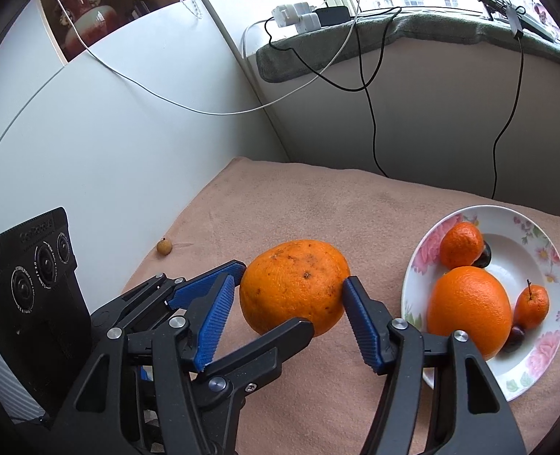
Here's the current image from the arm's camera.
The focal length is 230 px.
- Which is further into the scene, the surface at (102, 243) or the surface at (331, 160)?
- The more distant is the surface at (331, 160).
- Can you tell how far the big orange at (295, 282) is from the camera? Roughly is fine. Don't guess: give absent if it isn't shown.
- Estimated at 12 centimeters.
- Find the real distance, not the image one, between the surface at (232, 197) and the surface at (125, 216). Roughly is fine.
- Roughly 20 centimeters.
